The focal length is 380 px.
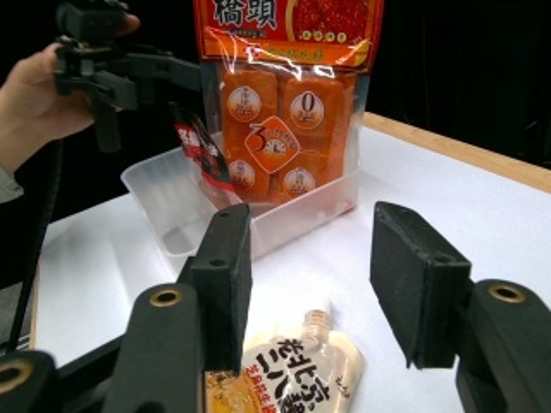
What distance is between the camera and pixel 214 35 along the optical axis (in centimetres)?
39.0

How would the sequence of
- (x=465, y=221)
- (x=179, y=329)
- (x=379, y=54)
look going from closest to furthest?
(x=179, y=329)
(x=465, y=221)
(x=379, y=54)

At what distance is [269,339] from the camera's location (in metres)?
0.29

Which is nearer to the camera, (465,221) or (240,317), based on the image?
(240,317)

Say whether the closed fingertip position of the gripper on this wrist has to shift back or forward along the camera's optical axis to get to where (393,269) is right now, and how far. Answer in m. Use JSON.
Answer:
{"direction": "back", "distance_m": 0.025}

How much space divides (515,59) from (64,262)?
5.069 feet

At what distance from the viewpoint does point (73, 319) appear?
14.32 inches

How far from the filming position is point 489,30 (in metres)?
1.33

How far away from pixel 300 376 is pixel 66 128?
34.2cm

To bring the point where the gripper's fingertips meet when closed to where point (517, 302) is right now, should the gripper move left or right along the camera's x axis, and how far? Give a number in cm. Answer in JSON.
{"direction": "right", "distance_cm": 3.1}

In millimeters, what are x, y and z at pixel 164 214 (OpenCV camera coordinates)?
(-133, 9, 450)

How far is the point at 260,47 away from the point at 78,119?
20.8cm

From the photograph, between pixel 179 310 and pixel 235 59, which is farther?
pixel 235 59

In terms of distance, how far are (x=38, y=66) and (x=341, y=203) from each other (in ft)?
1.07

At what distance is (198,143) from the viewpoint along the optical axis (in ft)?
1.21

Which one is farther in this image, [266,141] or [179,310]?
[266,141]

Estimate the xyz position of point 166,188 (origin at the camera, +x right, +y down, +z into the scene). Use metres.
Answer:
(-0.128, -0.021, 0.440)

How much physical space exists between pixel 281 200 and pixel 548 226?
0.26 m

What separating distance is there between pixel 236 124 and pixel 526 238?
305 millimetres

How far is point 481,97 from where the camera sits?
147.3cm

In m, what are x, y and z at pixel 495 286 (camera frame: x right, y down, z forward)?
(0.040, 0.015, 0.067)

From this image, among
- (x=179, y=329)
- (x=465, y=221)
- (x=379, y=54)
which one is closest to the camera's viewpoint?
(x=179, y=329)

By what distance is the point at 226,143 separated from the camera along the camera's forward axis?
424mm

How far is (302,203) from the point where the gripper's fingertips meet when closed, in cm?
26.1

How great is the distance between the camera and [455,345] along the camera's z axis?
71mm

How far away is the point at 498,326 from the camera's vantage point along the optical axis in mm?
57

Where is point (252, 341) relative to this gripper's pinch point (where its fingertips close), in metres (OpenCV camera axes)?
(-0.029, 0.102, 0.188)
